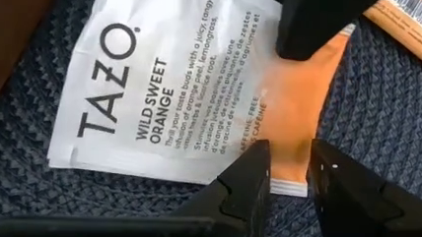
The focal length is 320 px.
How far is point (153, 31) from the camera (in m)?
0.102
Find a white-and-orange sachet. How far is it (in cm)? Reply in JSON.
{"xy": [171, 77], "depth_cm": 10.4}
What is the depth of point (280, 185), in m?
0.117
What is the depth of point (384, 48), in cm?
14.2
